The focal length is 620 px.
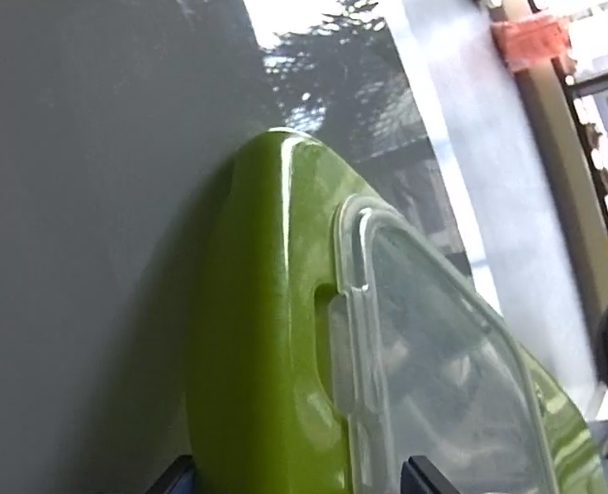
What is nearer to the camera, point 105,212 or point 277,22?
point 105,212

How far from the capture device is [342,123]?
31.7 centimetres

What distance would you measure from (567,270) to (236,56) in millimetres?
2550

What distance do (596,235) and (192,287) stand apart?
2.740 meters

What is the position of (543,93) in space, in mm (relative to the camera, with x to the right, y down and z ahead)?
(1065, -709, 2579)

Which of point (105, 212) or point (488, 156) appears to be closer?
point (105, 212)

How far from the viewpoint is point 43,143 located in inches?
6.75

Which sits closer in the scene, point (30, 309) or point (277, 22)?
point (30, 309)

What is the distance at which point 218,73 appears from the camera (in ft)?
0.815

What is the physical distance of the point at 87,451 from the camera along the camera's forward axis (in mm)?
155

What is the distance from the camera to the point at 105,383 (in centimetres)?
16.6

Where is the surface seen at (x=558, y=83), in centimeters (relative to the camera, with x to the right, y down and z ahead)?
(113.1, -75.3, 254.0)

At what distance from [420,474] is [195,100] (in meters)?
0.166

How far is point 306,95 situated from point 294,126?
1.00 inches

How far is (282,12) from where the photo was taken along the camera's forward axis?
1.006 feet

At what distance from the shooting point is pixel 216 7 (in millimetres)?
261

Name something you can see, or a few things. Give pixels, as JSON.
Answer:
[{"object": "clear plastic lid", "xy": [430, 389]}, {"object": "green tray", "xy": [267, 372]}]

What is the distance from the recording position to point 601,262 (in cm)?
258.8
